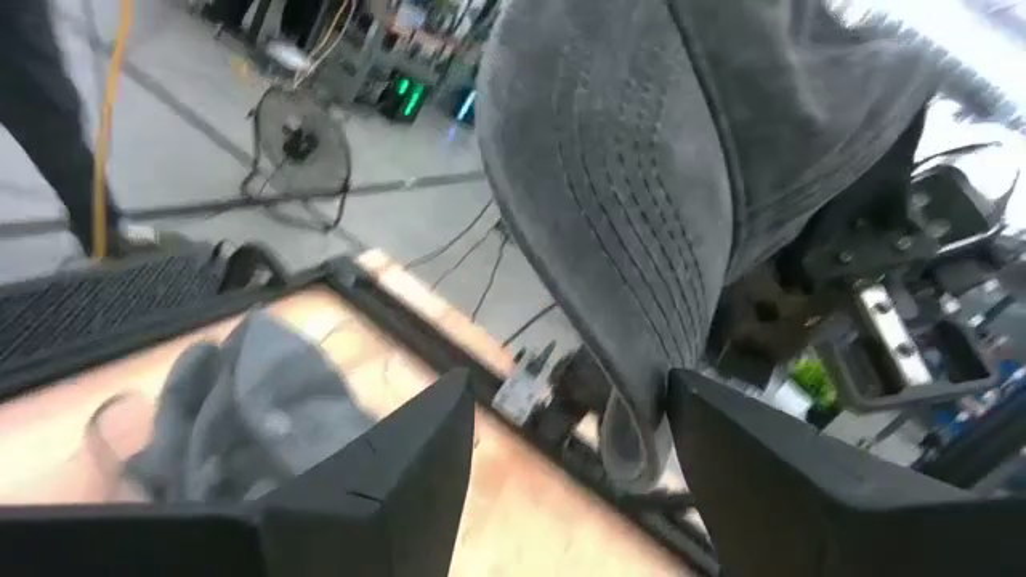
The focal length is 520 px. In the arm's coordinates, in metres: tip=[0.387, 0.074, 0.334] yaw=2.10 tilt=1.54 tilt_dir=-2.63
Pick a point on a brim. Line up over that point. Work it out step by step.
Brim: at (643, 241)
Spot straight below the gripper: (565, 383)
Offset right in the picture ~ -0.002 m
Offset up in the picture ~ 0.010 m
Picture right, in the arm's axes = (cos(yaw), sin(yaw)) = (cos(2.10), sin(2.10)) = (-0.505, 0.863)
Picture up, in the arm's axes = (-sin(yaw), cos(yaw)) = (-0.863, -0.505)
Move = offset right * picture right + offset up * picture up = -0.002 * (-0.505, 0.863) + 0.010 * (-0.863, -0.505) = (-0.008, -0.007) m
Target = tip + move = (0.387, 0.074) + (-0.008, -0.007) = (0.379, 0.067) m
Length of the move = sqrt((-0.008)**2 + (-0.007)**2) = 0.011 m
Lined up already (within 0.02 m)? 0.011 < 0.02, so yes
